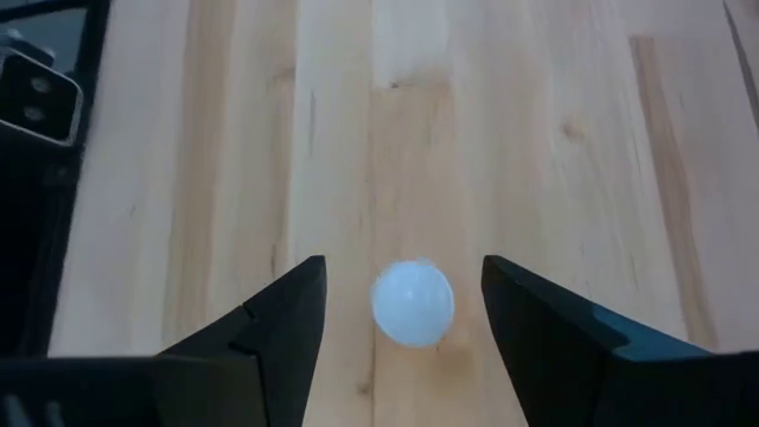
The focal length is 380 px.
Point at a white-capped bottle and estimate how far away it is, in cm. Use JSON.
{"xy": [413, 304], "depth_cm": 12.1}
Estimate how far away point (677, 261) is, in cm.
16.3
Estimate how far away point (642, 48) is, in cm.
18.8
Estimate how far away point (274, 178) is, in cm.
20.9
